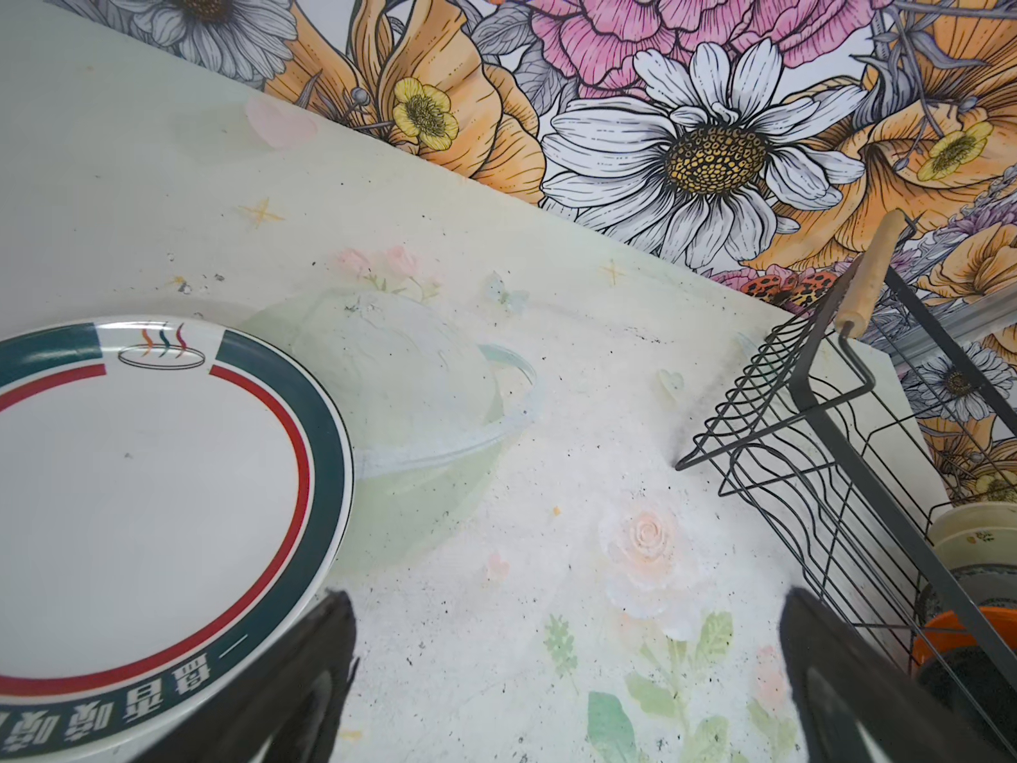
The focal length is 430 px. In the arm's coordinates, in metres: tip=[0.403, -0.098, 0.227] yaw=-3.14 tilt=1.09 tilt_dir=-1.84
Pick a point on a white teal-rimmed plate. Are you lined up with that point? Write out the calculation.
White teal-rimmed plate: pixel (160, 451)
Where the gripper would land if lowered vertically: (401, 650)
Error right in the image ≈ -0.137 m
Error up in the image ≈ 0.079 m
Image right, in the arm's axes = (cos(yaw), sin(yaw)) = (cos(-3.14), sin(-3.14)) = (-1.000, -0.002)
Image up, in the arm's axes = (-sin(yaw), cos(yaw)) = (0.002, -1.000)
Move = error right × image right + error up × image up = -0.137 × (-1.000, -0.002) + 0.079 × (0.002, -1.000) = (0.137, -0.079) m
New position = tip + move = (0.403, -0.098) + (0.137, -0.079) = (0.540, -0.177) m
Length of the move = √(0.137² + (-0.079)²) = 0.158 m
Lined up (within 0.02 m)? 0.158 ≥ 0.02, so no
